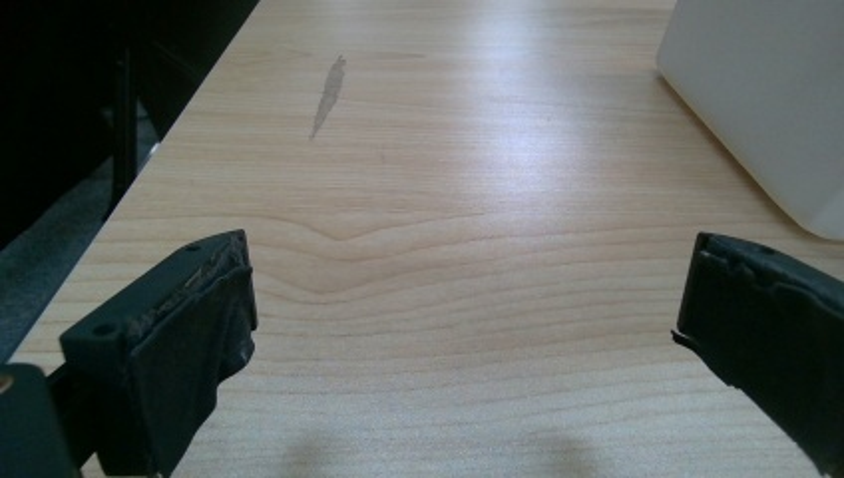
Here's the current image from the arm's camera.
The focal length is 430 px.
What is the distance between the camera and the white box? 179 mm from the camera.
